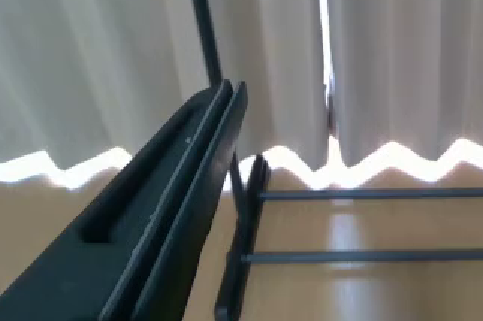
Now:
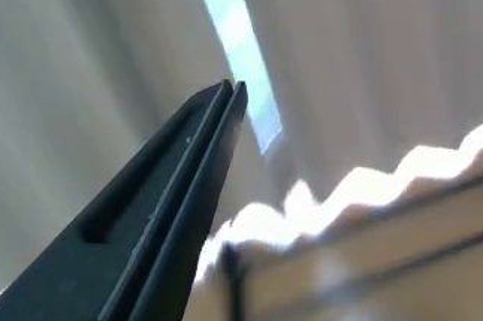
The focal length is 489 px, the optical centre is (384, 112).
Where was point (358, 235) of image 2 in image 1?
[386, 205]
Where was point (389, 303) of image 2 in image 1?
[394, 285]
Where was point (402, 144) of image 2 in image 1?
[461, 128]
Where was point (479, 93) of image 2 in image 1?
out of view
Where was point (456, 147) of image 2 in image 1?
out of view
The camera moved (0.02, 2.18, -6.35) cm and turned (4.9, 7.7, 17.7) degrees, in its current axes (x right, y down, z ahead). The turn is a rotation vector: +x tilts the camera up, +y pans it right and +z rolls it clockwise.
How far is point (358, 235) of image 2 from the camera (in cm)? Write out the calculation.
In image 1: (386, 205)
Lens distortion: small
Without the rotation = (386, 205) rotated by (-4.9, -7.7, -17.7) degrees = (356, 254)
Disparity in y = 254 − 235 = 19 px
Pixels from centre = 254 − 112 = 142 px
Depth = (focal length × move down − pixels from centre × move ahead) / disparity = (489 × 2.18 − 142 × (-6.35)) / 19 = (1066.02 − (-901.7)) / 19 = 1967.72 / 19 = 103.6 cm
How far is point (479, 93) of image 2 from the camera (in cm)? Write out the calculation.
In image 1: out of view, so can't triangulate
Depth ≈ 117.2 cm
